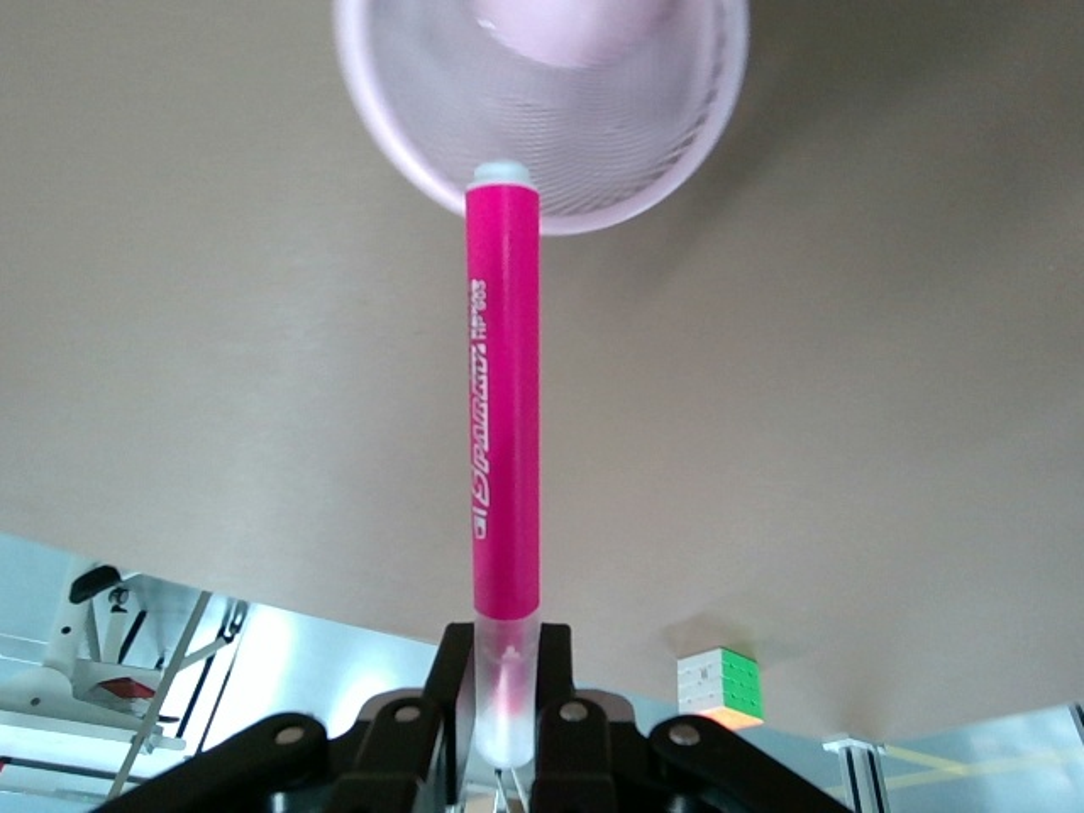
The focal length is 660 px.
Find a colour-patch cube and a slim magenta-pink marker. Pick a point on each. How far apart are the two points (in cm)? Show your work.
Colour-patch cube: pixel (718, 686), depth ≈ 63.4 cm
Slim magenta-pink marker: pixel (503, 400), depth ≈ 13.0 cm
Offset across the image ≈ 32.0 cm
Depth offset = 63.4 - 13.0 = 50.4 cm
Total distance = sqrt(offset across the image^2 + depth offset^2) = sqrt(32.0^2 + 50.4^2) = 59.7 cm
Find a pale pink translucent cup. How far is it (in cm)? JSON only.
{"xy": [542, 102], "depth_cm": 21.0}
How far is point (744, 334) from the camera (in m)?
0.33
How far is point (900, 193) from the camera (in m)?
0.26
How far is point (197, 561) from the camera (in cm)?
60.0
